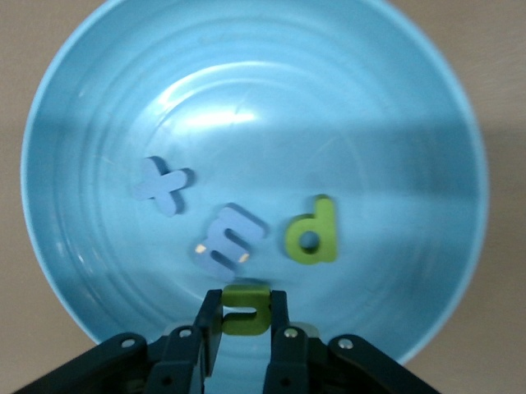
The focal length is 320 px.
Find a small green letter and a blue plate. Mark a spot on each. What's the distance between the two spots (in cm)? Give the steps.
Small green letter: pixel (318, 225), depth ≈ 14.8 cm
Blue plate: pixel (283, 102), depth ≈ 14.4 cm
Offset in the image plane ≈ 5.8 cm
Depth offset = 14.8 - 14.4 = 0.4 cm
Straight-line distance = sqrt(offset in the image plane^2 + depth offset^2) = sqrt(5.8^2 + 0.4^2) = 5.8 cm
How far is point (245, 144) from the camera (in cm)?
15.1
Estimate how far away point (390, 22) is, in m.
0.112
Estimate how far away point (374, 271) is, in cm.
15.7
